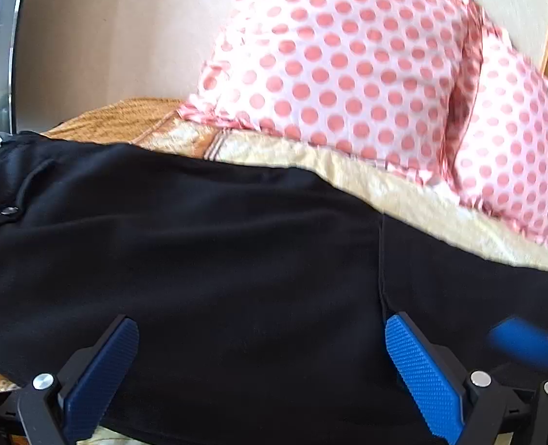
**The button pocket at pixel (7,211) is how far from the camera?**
Somewhere near 14.2 centimeters.

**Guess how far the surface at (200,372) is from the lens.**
About 11.7 centimeters.

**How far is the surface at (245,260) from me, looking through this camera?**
I'd say 18.2 centimeters.

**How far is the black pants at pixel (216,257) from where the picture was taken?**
Around 17.6 centimeters.

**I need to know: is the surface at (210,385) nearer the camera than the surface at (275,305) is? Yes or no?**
yes

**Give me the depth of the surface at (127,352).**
It's roughly 9.1 centimeters from the lens.

